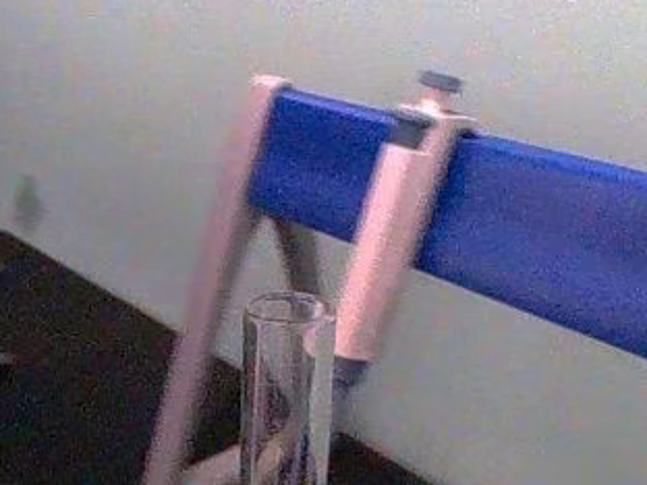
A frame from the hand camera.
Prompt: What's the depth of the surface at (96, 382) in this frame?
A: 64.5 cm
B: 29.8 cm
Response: A: 64.5 cm

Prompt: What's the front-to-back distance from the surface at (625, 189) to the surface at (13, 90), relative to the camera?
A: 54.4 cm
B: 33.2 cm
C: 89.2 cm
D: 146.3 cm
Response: A: 54.4 cm

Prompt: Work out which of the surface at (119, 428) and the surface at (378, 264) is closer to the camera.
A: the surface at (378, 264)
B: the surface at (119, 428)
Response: A: the surface at (378, 264)

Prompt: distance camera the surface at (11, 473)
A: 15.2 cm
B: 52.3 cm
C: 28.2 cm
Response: B: 52.3 cm

